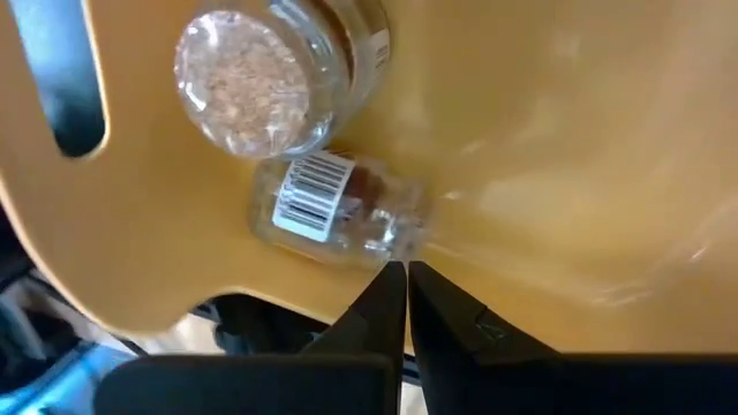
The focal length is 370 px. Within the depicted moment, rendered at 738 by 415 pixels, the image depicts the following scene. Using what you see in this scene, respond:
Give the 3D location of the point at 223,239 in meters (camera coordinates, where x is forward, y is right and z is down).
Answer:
(0.140, -0.056, 0.011)

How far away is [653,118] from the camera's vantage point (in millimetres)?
119

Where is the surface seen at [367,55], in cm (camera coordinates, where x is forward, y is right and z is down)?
(10.1, -0.1, -4.2)

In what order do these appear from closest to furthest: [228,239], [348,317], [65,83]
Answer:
[348,317] → [228,239] → [65,83]

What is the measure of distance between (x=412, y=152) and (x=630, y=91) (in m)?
0.073

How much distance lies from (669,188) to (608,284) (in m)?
0.046

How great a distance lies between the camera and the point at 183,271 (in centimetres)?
12.6

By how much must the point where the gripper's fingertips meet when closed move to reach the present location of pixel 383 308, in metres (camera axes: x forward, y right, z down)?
(-0.036, -0.008, 0.000)

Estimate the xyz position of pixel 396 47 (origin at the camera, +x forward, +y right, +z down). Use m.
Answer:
(0.124, 0.008, -0.054)

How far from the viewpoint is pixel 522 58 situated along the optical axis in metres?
0.118

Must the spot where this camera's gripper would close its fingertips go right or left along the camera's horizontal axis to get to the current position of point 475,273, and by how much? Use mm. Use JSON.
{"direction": "right", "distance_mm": 34}

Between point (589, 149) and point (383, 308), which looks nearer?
point (383, 308)

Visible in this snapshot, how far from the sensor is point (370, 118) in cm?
14.0

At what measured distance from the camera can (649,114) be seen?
11.9cm

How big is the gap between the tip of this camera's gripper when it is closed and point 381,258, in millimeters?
30

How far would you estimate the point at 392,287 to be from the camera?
0.281ft

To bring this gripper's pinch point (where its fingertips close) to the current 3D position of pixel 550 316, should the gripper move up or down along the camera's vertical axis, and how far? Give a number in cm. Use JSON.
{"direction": "down", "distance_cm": 2.4}

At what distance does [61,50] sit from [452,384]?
19.6 cm

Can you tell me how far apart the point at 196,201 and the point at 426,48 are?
0.097 m

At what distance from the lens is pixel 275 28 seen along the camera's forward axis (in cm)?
7.3

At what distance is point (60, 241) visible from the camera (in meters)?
0.097

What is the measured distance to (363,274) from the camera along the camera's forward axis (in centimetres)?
14.1

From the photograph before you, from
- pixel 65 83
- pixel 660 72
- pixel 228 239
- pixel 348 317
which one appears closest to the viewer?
pixel 348 317

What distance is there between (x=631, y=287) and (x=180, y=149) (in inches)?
7.20

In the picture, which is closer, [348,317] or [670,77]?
[348,317]

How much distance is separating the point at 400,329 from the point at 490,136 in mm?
91

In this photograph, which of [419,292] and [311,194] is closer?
[419,292]
